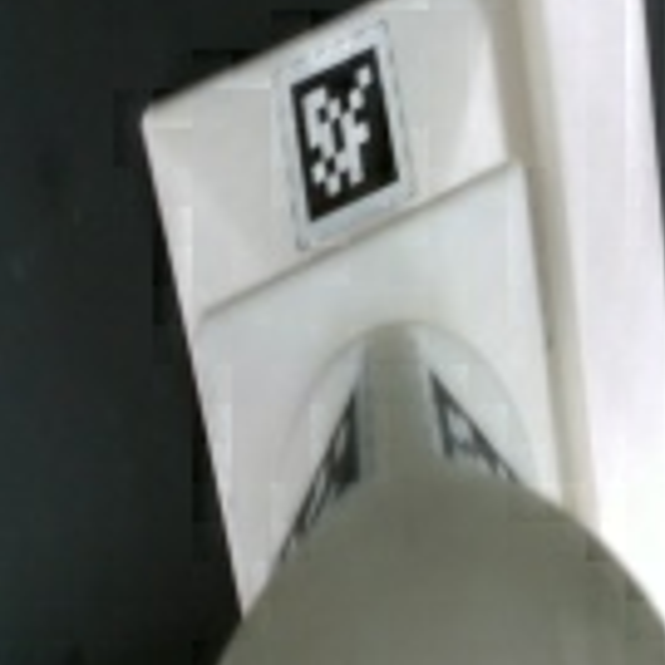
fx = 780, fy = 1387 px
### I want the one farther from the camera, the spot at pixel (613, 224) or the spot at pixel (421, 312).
I think the spot at pixel (613, 224).

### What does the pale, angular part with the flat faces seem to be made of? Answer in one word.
Plastic

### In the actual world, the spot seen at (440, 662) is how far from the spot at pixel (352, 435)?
Straight line: 0.046 m.

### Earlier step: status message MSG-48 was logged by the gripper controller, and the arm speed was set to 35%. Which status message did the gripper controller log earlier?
The gripper controller logged status message MSG-48.

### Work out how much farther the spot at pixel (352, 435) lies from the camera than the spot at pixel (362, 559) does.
Looks like 0.036 m.

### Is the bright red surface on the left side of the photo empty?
It's dark, nearly black, not red.

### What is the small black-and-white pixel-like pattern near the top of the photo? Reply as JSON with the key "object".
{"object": "square-patterned visual marker"}

